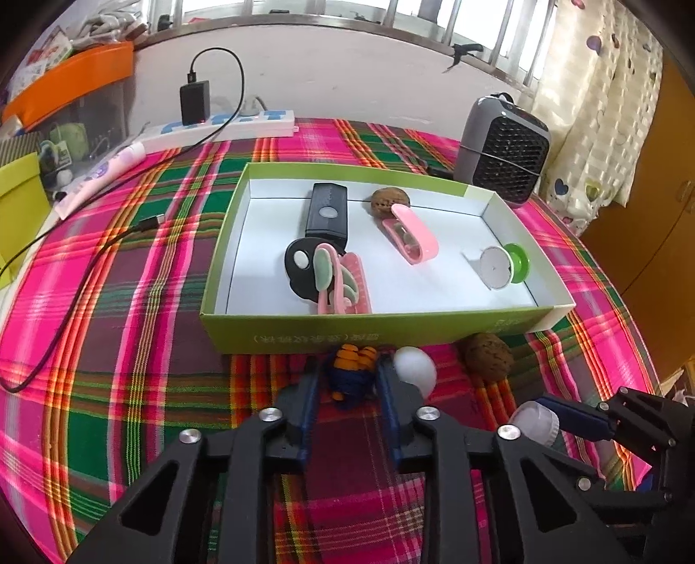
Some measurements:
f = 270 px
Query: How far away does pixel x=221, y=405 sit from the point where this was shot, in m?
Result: 0.108
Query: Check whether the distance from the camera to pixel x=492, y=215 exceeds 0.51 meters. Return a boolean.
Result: false
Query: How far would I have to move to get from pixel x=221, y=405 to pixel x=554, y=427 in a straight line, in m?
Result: 0.163
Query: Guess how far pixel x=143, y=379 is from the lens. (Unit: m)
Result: 0.106
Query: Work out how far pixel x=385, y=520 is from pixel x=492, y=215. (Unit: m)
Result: 0.270
